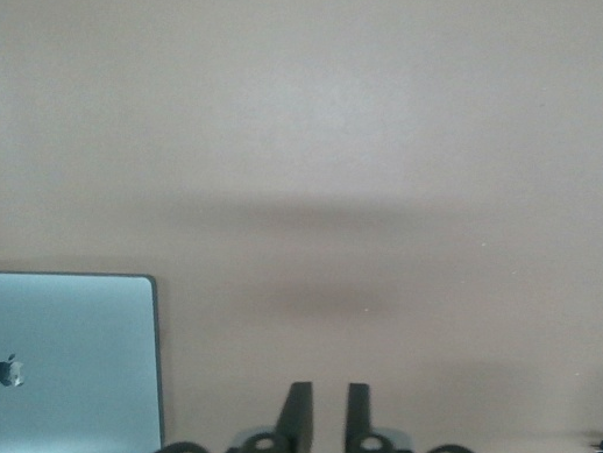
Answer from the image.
- Would moving the gripper 0.8 m in its pointing direction leave it still before the laptop at (73, 367)? Answer yes or no.
- no
- what sideways move puts the gripper in line with the laptop at (73, 367)?
- 0.299 m left
